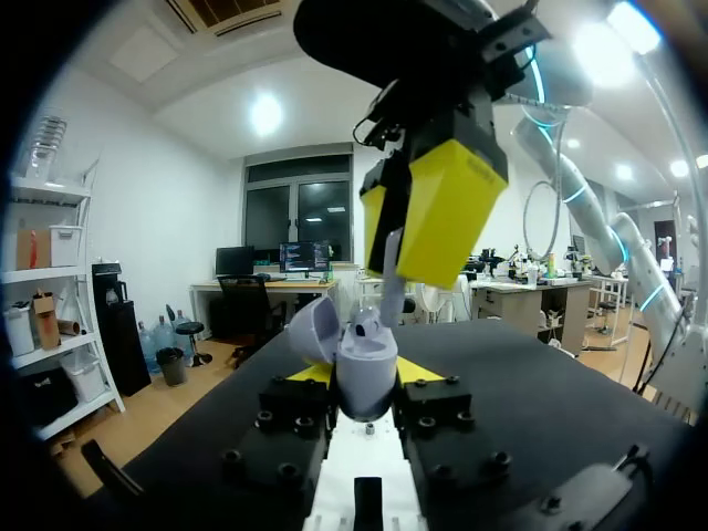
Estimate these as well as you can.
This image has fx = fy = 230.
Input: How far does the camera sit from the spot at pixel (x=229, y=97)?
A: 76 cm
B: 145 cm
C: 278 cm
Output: B
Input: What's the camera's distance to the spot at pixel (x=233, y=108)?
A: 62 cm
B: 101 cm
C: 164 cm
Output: C
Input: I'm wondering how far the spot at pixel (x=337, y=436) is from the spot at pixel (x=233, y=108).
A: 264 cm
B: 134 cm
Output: A
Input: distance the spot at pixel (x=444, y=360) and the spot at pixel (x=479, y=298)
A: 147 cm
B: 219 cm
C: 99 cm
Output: A
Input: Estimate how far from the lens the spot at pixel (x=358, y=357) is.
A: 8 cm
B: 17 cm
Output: A
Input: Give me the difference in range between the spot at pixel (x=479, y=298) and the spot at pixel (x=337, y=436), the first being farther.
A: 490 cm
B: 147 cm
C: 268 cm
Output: B
